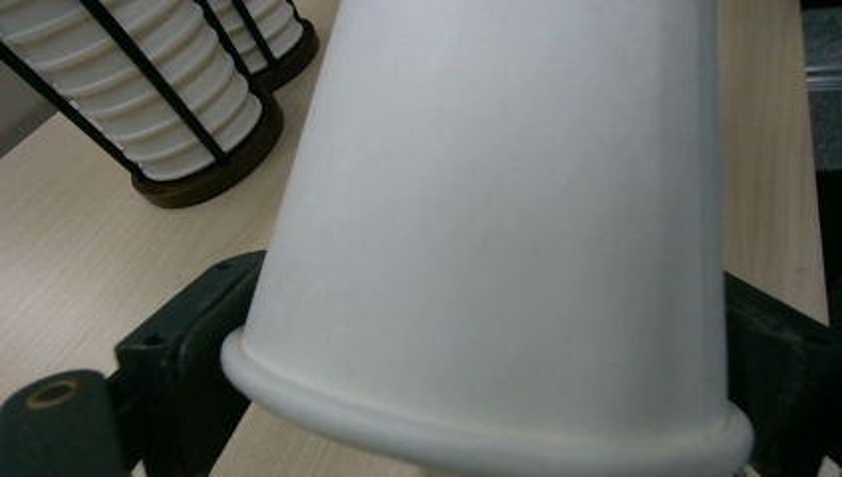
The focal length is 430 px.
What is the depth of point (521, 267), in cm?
5.6
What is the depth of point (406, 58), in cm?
6.3
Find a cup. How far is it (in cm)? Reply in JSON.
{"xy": [497, 217], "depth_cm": 5.7}
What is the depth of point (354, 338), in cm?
5.9
